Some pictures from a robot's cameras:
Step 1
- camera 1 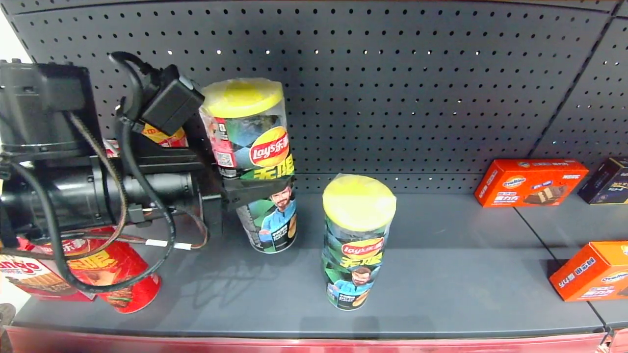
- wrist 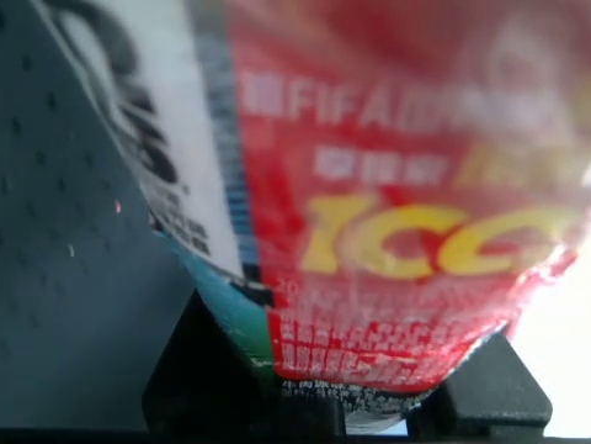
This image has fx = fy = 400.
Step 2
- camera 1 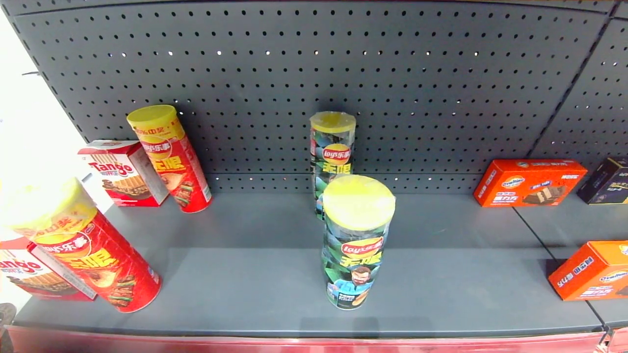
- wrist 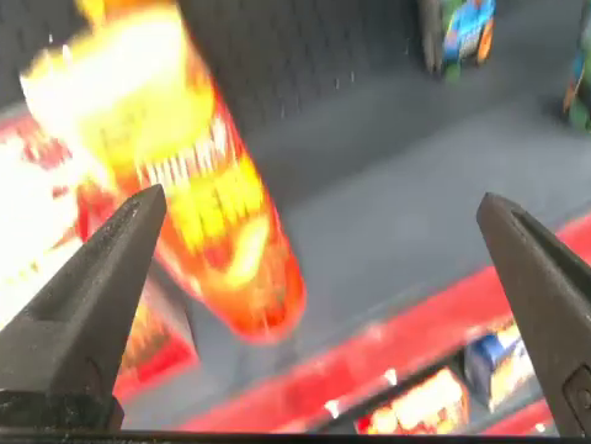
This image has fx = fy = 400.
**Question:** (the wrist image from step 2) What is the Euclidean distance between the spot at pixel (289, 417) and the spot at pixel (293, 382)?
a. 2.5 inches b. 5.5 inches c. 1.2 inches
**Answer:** c.

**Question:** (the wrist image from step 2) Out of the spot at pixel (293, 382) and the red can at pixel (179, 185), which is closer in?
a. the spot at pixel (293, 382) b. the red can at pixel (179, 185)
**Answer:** b.

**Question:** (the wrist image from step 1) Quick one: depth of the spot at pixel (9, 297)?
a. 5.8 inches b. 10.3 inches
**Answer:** b.

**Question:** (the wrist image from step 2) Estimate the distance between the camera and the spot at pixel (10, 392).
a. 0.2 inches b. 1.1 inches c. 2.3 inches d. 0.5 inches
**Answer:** c.

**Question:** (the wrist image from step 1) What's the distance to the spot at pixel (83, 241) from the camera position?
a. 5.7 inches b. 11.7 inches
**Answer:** b.

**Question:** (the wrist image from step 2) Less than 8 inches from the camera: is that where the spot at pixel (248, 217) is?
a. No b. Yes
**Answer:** a.

